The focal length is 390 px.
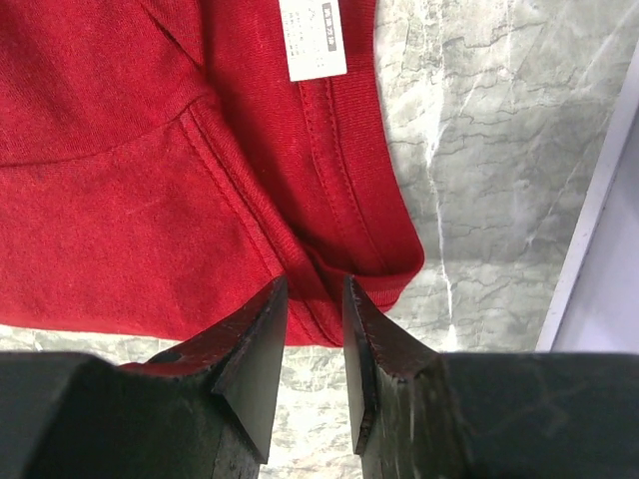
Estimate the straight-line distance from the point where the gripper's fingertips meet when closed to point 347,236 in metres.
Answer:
0.02

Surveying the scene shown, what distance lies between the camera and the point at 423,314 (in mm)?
178

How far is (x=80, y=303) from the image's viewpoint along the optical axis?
0.534 feet

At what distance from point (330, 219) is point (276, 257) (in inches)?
1.01

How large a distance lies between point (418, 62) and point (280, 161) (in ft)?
0.19

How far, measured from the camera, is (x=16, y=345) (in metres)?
0.22

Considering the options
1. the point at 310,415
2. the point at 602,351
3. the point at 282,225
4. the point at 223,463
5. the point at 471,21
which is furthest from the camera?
the point at 310,415

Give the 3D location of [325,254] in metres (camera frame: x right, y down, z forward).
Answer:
(-0.001, 0.007, 0.155)

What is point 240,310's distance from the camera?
0.11 metres

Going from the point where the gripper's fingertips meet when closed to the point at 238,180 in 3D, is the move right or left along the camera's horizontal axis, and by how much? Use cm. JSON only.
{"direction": "left", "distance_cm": 2.7}

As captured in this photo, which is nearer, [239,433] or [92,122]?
[239,433]

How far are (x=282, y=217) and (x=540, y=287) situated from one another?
0.369ft

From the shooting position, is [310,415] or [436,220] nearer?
[436,220]

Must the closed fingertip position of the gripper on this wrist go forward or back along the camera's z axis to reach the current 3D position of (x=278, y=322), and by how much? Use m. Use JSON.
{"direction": "back", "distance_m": 0.025}

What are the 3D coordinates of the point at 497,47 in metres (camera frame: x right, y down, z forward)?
(0.053, -0.060, 0.122)

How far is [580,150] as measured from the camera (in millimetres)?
135

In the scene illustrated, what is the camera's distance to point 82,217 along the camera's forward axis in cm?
14.8

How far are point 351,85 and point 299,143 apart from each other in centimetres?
2.6

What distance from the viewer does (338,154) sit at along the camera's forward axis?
138 millimetres

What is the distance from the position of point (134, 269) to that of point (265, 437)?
0.292 feet

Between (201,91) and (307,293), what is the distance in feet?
0.27

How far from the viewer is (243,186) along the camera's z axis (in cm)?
14.2

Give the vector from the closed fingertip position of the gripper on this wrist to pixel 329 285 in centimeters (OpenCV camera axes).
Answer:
(0.6, 0.1, 0.6)

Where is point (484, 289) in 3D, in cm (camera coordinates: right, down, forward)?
(6.8, 2.3, 16.8)

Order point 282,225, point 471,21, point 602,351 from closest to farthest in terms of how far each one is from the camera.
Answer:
point 471,21
point 282,225
point 602,351

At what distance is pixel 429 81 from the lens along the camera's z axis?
129mm

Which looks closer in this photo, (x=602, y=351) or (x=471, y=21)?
(x=471, y=21)
